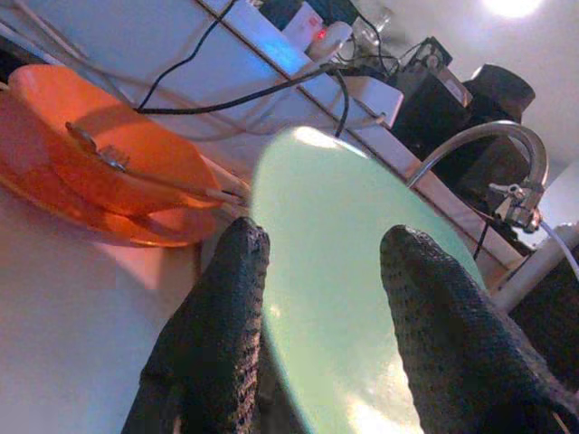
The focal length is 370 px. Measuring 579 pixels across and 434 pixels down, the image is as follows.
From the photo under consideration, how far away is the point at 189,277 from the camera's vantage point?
1.057 ft

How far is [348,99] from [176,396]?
0.495m

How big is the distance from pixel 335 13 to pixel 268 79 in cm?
15.4

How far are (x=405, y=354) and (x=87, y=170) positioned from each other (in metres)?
0.253

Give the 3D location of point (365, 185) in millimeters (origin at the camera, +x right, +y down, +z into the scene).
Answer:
(54, -25, 252)

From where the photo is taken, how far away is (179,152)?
1.330 ft

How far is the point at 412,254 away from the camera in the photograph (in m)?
0.084

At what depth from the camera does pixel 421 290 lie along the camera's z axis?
0.076 meters

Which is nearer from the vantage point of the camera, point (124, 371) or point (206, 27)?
point (124, 371)

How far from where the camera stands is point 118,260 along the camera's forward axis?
273 millimetres

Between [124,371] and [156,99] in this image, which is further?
[156,99]

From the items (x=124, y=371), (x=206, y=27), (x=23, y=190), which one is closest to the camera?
(x=124, y=371)

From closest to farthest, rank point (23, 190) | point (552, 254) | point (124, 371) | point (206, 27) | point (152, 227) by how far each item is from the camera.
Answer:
point (124, 371), point (23, 190), point (152, 227), point (206, 27), point (552, 254)

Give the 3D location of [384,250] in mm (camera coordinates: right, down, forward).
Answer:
(26, 8, 99)

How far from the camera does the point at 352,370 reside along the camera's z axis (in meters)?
0.157

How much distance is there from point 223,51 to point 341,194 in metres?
0.335

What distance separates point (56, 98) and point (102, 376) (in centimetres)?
24.8

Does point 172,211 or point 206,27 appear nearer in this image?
point 172,211

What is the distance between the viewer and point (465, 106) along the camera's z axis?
0.693m

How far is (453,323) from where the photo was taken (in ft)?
0.211

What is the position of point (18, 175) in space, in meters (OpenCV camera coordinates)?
(-0.182, -0.031, 0.245)

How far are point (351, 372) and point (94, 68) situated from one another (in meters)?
0.464

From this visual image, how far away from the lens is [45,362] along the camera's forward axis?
0.176 m
